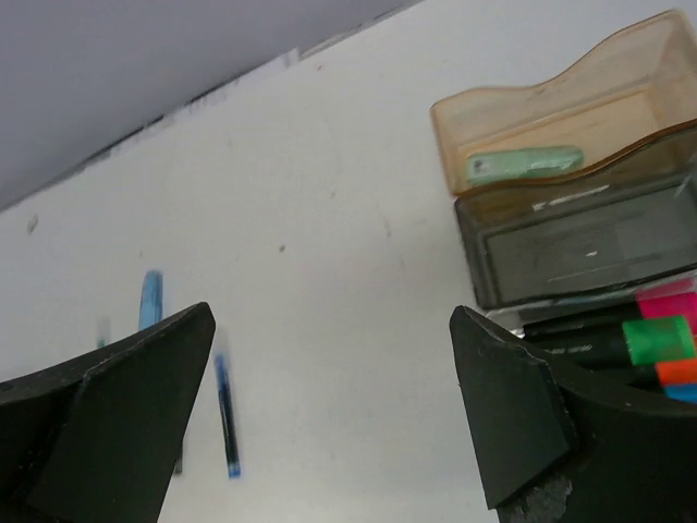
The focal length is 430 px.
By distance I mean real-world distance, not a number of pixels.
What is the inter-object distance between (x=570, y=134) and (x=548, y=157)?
0.03 m

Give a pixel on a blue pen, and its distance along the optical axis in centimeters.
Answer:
(225, 414), 40.7 centimeters

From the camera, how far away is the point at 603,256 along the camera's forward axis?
30.3cm

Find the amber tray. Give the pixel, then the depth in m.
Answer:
(566, 98), 0.326 m

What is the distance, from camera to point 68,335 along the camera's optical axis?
0.55 metres

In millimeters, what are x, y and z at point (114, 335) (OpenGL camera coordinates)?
(-279, -80, -506)

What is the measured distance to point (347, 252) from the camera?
39.6 cm

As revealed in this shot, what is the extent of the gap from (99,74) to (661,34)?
22.48 inches

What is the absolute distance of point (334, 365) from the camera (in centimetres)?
37.4

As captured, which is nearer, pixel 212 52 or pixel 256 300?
pixel 256 300

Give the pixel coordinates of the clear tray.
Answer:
[577,245]

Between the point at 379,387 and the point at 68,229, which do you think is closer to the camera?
the point at 379,387

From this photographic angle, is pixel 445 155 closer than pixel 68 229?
Yes

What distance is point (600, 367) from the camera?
266 millimetres

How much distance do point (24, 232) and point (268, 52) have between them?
0.47 m

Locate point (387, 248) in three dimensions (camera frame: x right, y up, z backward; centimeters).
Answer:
(3.4, 1.7, -38.0)

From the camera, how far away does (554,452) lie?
7.7 cm

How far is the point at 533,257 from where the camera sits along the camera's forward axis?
0.32m

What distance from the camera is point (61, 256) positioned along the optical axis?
23.43 inches

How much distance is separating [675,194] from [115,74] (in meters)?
0.59
